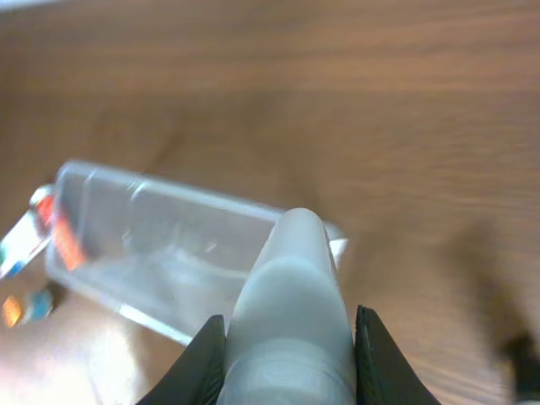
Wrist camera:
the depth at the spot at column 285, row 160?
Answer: Roughly 0.400 meters.
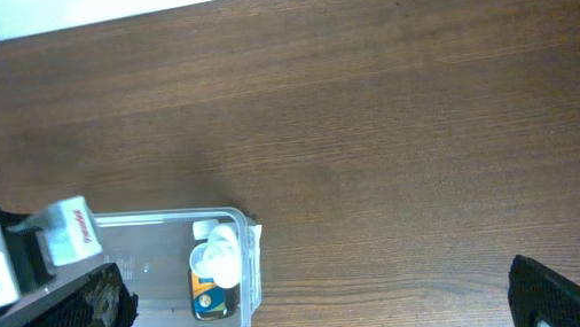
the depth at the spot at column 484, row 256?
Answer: Roughly 0.423 meters.
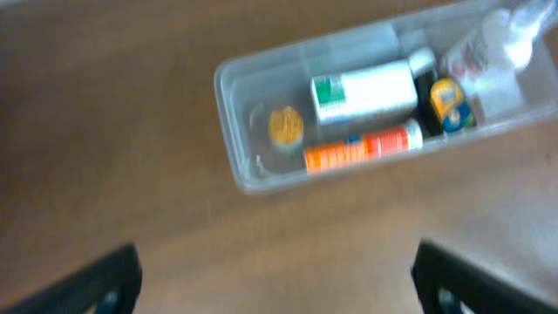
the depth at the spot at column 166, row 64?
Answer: Roughly 0.401 meters.
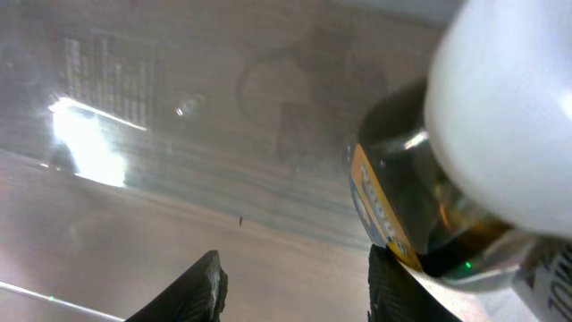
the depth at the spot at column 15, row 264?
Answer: Roughly 0.201 meters.
